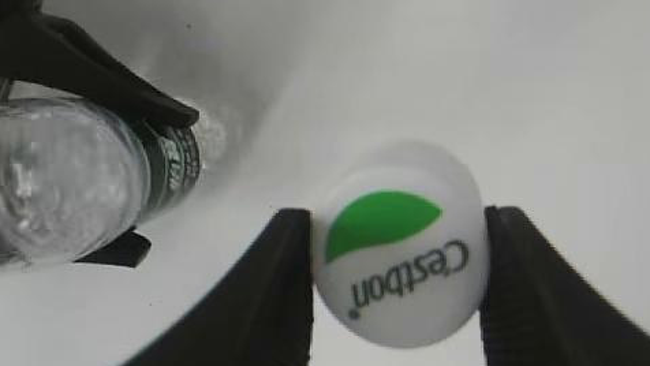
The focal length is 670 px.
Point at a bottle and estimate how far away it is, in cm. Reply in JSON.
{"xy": [64, 175], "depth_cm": 21.0}
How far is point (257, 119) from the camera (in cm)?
32.4
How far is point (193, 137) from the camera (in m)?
0.30
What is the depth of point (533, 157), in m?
0.30
